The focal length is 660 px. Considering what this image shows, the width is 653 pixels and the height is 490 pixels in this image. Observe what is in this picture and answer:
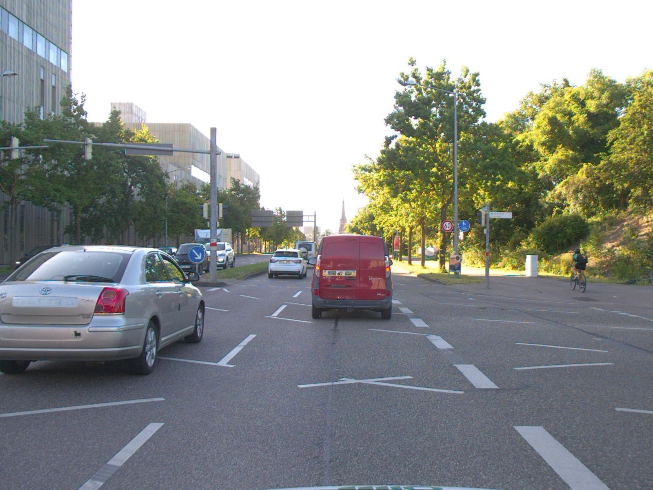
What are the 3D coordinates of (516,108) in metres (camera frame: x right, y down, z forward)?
(18.72, -12.81, 64.18)

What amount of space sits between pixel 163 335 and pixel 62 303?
6.48ft

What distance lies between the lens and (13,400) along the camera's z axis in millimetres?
6484

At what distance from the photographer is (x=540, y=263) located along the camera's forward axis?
39558mm

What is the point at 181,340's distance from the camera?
9984 mm

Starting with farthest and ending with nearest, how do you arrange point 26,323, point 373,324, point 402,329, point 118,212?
point 118,212, point 373,324, point 402,329, point 26,323

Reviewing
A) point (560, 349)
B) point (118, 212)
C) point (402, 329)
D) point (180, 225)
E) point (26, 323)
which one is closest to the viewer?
point (26, 323)

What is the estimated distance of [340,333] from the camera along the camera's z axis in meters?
11.7

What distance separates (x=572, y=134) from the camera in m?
50.8

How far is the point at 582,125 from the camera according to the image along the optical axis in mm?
49321

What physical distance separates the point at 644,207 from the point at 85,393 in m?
34.6

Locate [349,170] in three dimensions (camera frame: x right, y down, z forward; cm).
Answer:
(168, -528, 4862)

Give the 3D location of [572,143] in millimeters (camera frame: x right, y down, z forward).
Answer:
(19221, -7519, 50698)

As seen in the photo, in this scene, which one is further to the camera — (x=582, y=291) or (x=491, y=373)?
(x=582, y=291)

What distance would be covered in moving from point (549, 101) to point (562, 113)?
1.81m

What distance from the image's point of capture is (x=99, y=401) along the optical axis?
21.3 ft

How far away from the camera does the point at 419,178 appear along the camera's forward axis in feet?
133

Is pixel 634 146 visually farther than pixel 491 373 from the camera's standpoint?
Yes

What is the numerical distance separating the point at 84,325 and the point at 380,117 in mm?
36601

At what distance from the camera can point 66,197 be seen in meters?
48.2

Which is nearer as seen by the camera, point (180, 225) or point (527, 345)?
point (527, 345)

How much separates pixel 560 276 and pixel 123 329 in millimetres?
30068

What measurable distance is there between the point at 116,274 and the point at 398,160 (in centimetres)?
3275
